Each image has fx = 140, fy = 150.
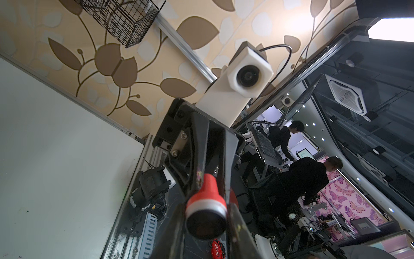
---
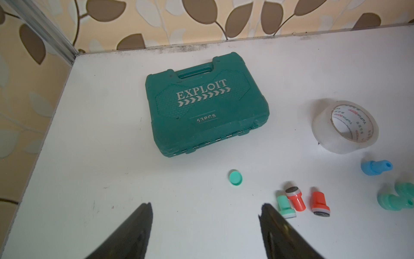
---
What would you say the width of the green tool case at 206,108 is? 23.8 centimetres.
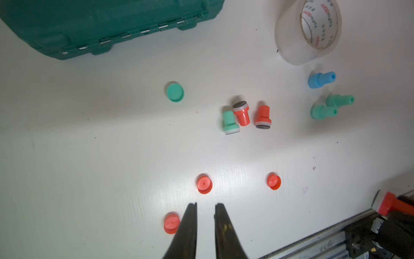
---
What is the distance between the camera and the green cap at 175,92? 22.2 centimetres.
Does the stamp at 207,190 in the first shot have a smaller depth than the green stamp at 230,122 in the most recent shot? Yes.
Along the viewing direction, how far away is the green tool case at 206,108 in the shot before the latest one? 30.2 centimetres.
